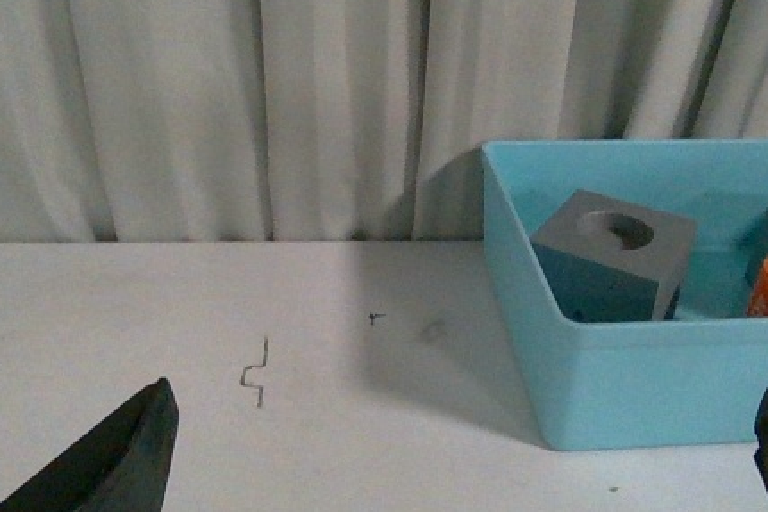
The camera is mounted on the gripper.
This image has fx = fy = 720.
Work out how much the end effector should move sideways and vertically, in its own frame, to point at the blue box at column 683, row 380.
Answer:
right 15.5 centimeters, down 19.4 centimeters
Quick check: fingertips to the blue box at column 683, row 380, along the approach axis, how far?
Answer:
22.3 centimeters
